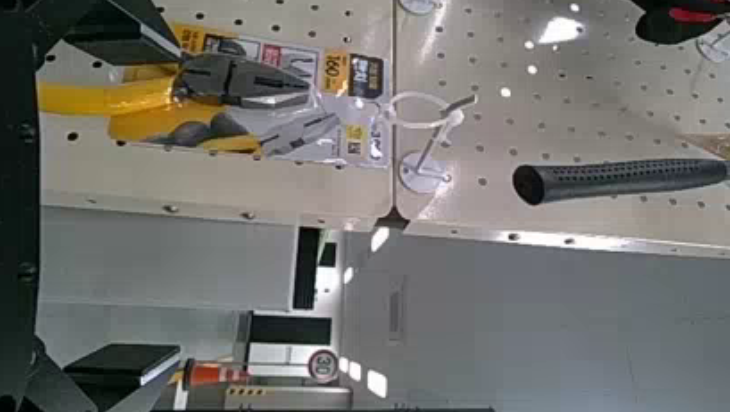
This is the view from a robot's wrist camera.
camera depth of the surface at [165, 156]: 26 centimeters
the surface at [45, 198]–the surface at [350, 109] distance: 21 centimeters
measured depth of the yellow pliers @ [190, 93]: 18 centimeters
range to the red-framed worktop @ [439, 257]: not in the image
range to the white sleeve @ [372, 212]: white sleeve not found
